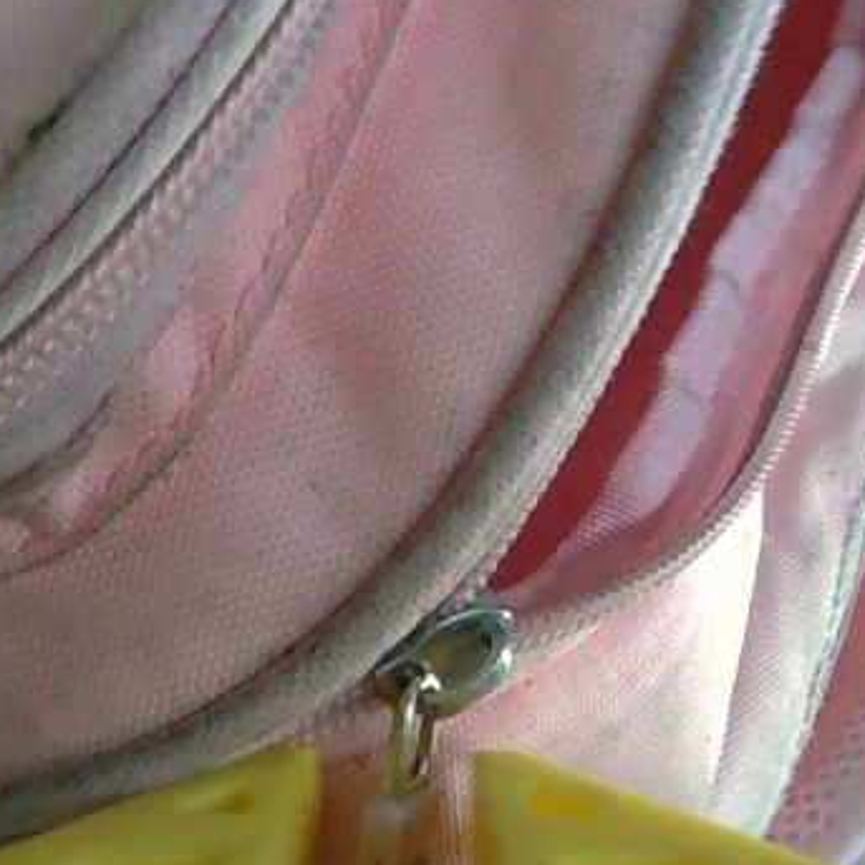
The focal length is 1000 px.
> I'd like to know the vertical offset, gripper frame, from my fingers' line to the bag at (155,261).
Up: 5.1 cm
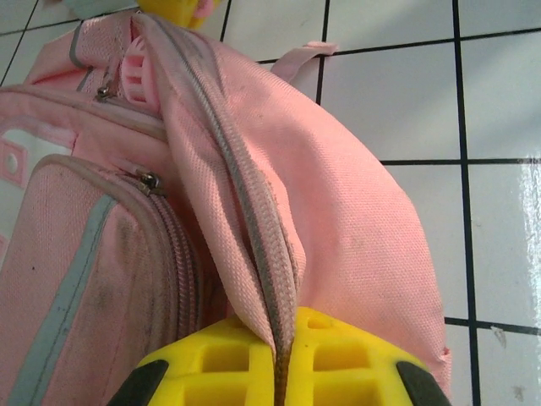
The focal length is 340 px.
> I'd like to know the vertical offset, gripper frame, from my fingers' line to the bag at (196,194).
Up: 3.7 cm
